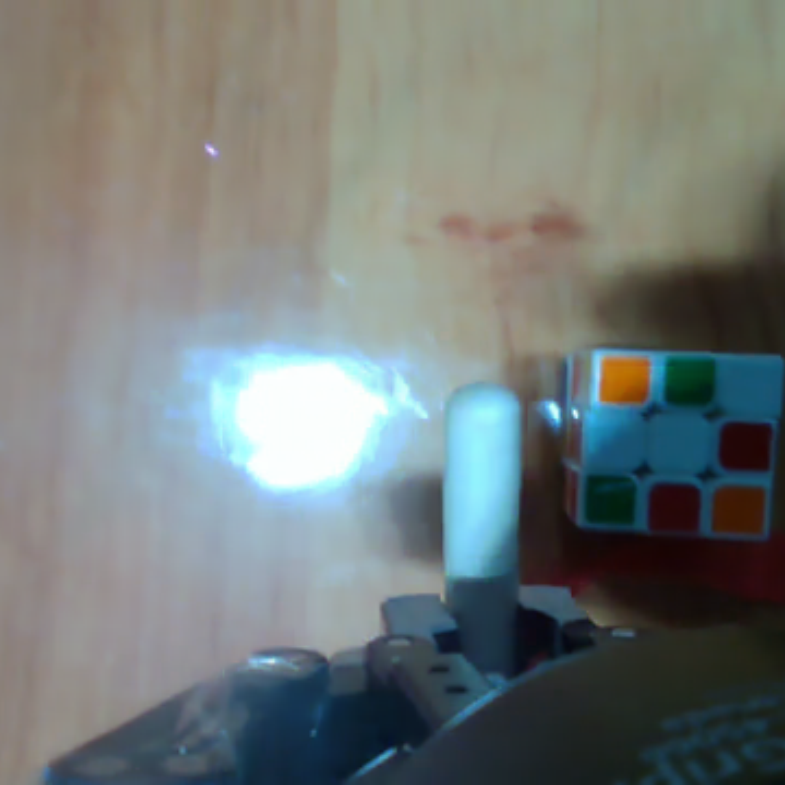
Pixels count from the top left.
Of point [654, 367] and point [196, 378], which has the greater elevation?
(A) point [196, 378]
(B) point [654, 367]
B
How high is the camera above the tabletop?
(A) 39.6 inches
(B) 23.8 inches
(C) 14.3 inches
C
